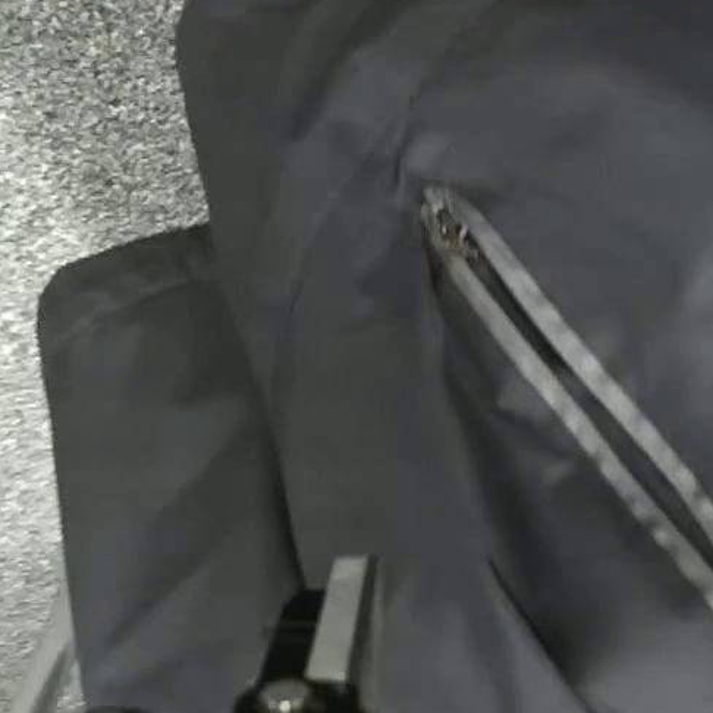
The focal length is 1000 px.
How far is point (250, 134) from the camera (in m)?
0.28
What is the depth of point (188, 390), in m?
0.34
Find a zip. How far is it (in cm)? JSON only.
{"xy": [490, 278], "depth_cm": 26.1}
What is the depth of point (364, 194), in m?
0.27
